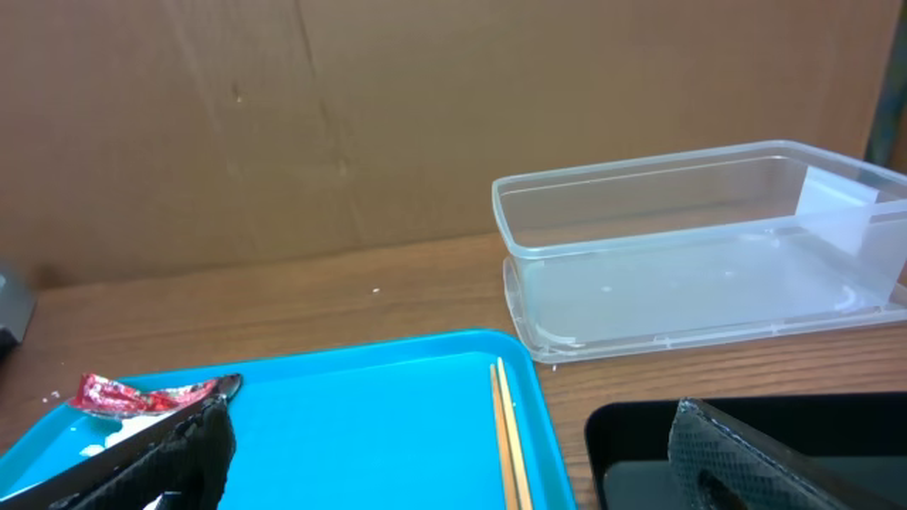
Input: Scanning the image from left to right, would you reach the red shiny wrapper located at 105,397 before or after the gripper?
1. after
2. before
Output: 2
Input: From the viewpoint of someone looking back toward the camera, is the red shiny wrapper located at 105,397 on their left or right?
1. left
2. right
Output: 2
